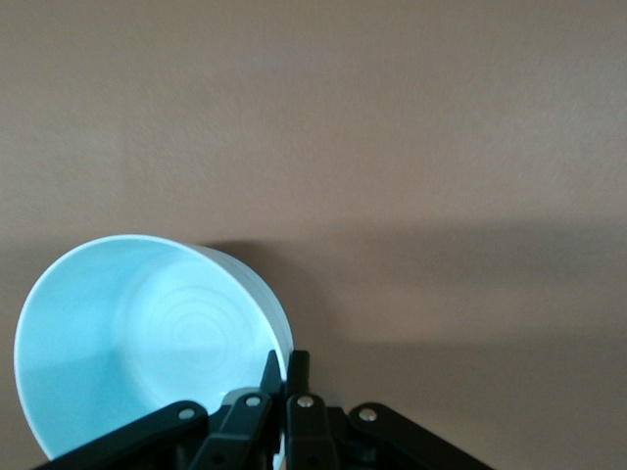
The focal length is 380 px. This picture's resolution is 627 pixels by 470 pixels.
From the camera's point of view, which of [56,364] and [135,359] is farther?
[135,359]

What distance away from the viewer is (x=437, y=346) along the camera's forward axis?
187mm

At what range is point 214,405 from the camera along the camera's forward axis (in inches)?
7.65

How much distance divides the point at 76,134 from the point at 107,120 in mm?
17

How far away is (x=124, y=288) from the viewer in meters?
0.19

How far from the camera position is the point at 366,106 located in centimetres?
17.7

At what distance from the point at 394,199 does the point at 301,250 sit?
2.01 inches

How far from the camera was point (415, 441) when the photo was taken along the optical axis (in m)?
0.10

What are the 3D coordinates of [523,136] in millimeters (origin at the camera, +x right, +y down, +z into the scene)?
(96, -46, 174)

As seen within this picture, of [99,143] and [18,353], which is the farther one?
[99,143]

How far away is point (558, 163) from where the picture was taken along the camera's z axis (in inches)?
6.86

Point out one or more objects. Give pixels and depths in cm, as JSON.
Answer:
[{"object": "bowl", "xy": [137, 334], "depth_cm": 19.3}]

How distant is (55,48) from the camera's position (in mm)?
183

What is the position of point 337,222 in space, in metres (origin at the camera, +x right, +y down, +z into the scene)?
(0.010, -0.007, 0.184)

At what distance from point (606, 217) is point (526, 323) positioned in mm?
62

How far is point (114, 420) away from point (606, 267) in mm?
248

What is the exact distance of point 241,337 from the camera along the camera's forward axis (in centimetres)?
18.8
